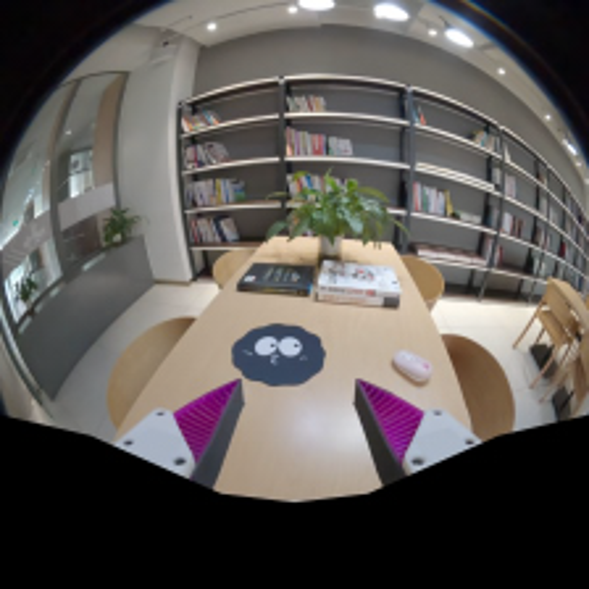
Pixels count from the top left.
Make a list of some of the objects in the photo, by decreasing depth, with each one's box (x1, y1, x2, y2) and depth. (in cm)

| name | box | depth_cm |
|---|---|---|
| green potted plant | [103, 208, 139, 247] | 191.8 |
| white book | [337, 139, 352, 158] | 175.8 |
| wooden chair | [213, 250, 255, 289] | 114.5 |
| wooden chair | [402, 255, 444, 310] | 100.0 |
| black book | [237, 263, 316, 297] | 79.4 |
| white book | [318, 260, 402, 297] | 73.6 |
| green potted plant | [266, 171, 408, 258] | 71.7 |
| wooden chair | [108, 318, 197, 429] | 53.7 |
| black cartoon mouse pad | [231, 323, 326, 387] | 51.2 |

